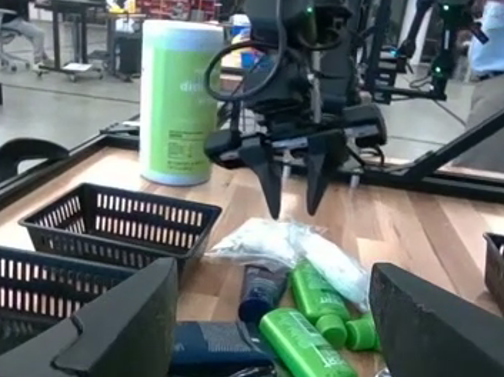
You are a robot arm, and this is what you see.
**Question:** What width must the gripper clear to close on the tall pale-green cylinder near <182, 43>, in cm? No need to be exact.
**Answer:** 10

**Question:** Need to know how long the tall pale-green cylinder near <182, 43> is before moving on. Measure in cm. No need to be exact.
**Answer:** 22

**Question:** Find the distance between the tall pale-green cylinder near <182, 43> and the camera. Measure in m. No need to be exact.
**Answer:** 0.59

